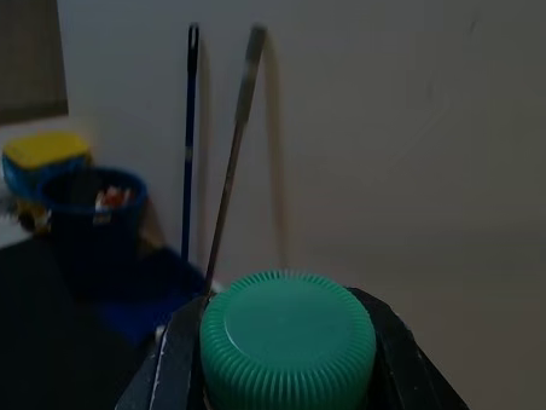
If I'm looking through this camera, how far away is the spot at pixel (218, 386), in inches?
It's 2.8 in away.

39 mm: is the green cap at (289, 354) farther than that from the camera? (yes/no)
yes

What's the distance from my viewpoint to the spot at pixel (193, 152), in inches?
It's about 46.9 in away.

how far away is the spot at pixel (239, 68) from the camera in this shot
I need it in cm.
The spot at pixel (239, 68) sits about 101.1 cm away.

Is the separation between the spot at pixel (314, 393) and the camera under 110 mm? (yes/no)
yes

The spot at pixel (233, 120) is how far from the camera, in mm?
Estimated at 1068 mm.

